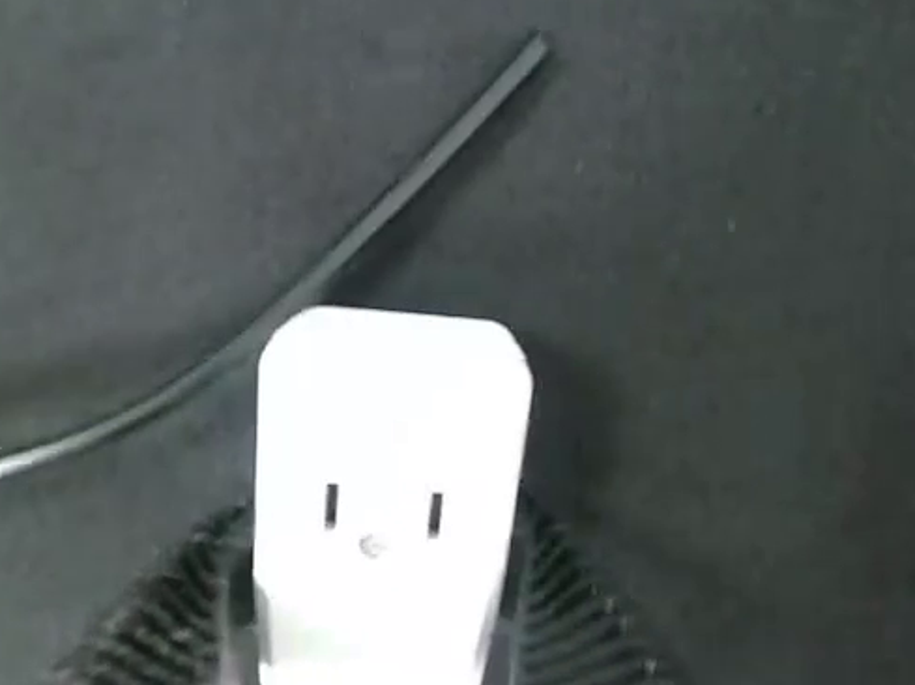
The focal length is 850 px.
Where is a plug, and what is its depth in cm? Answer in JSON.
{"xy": [393, 414], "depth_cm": 10.0}
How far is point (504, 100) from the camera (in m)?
0.108
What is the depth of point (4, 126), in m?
0.110
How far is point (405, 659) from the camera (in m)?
0.112
